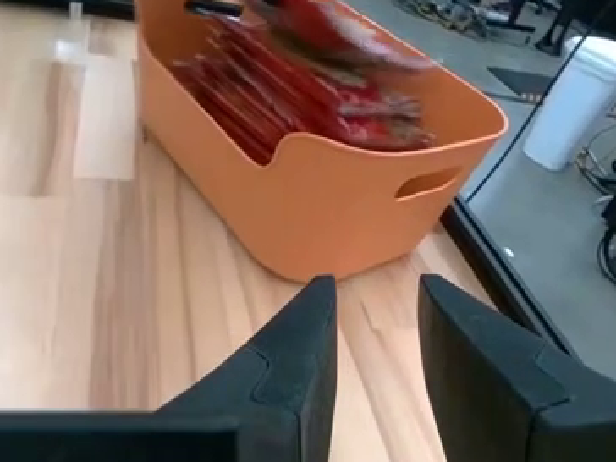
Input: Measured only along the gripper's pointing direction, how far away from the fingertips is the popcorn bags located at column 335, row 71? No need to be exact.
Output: 31 centimeters from the fingertips.
